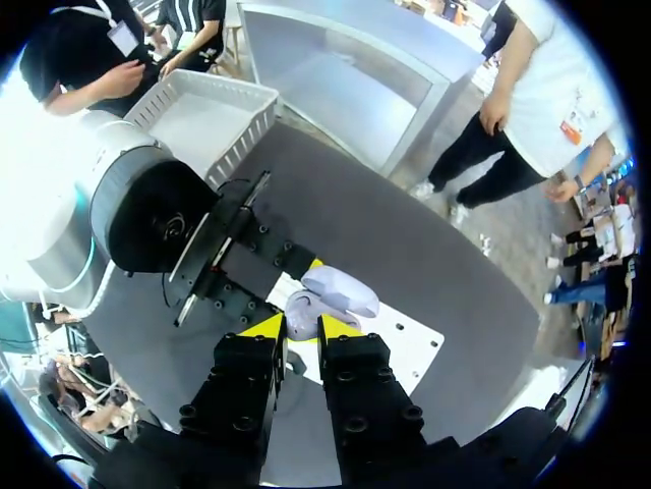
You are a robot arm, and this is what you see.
If I'm looking through this camera, how far away is the white slatted plastic box at (209,122), in mm? Roughly is fine.
=> 366
Which is more close to camera, the spot at (152,284) or the spot at (343,110)?
=> spot at (152,284)
What's the range from the camera to the spot at (206,291), in mm? Roughly is fine.
=> 130
What's the depth of the spot at (319,247) in this frame, in mm? Roughly is fine.
=> 319
Is the spot at (317,128) set back farther from the camera than the spot at (304,368)?
=> Yes
